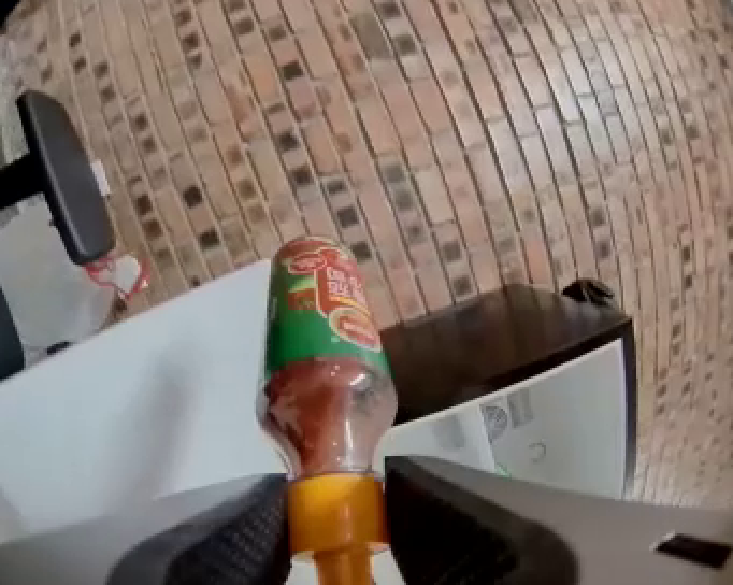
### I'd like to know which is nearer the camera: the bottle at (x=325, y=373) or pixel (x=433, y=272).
The bottle at (x=325, y=373).

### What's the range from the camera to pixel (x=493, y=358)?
40.2 cm.

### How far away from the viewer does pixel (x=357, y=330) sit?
11.9 cm.

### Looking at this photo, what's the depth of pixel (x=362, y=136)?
61.0 cm.

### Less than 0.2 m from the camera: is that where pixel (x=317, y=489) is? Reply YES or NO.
YES.

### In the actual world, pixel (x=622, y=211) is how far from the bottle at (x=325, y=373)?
86.6 cm.

